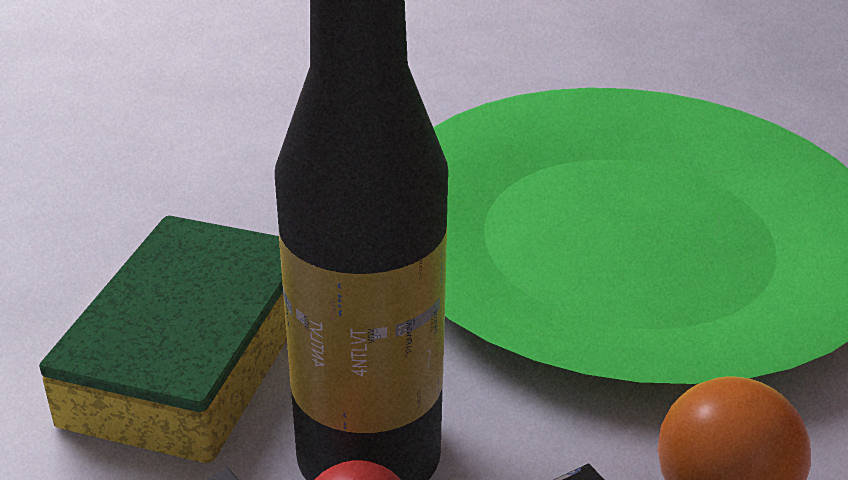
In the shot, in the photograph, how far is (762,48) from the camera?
785mm

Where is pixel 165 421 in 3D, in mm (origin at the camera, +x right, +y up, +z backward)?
(-103, -73, -463)

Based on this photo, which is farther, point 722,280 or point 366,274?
point 722,280

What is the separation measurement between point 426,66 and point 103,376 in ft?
1.197

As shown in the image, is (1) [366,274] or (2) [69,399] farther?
(2) [69,399]

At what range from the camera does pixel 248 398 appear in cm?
49.7

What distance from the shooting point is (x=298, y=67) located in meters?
0.756

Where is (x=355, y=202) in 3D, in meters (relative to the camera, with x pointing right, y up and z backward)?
(-0.022, 0.012, -0.374)

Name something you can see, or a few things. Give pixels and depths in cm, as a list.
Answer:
- sponge (173, 341): 48.0 cm

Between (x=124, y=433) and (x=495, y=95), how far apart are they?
34.8 centimetres

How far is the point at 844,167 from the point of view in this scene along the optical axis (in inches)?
24.57

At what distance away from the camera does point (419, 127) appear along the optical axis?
1.243 feet

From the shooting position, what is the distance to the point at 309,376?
1.397 ft

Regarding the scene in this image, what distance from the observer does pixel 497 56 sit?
2.531 feet

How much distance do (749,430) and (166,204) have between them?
1.122 ft

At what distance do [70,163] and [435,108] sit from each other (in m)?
0.219

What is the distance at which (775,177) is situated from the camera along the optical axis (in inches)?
24.91

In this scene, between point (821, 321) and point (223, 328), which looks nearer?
point (223, 328)
